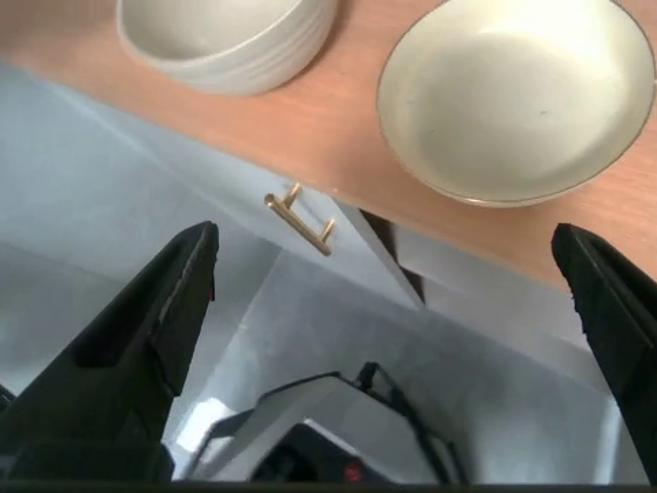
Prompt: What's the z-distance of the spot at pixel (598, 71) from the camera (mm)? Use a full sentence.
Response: The depth of the spot at pixel (598, 71) is 240 mm.

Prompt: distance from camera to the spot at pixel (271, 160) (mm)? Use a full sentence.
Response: Relative to the camera, the spot at pixel (271, 160) sits at a depth of 287 mm.

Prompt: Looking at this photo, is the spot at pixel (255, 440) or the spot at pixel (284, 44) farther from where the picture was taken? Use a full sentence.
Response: Between the spot at pixel (255, 440) and the spot at pixel (284, 44), the object deeper in the scene is the spot at pixel (255, 440).

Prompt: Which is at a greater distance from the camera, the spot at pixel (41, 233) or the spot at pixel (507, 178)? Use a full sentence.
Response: Out of the spot at pixel (41, 233) and the spot at pixel (507, 178), the one further from the camera is the spot at pixel (41, 233).

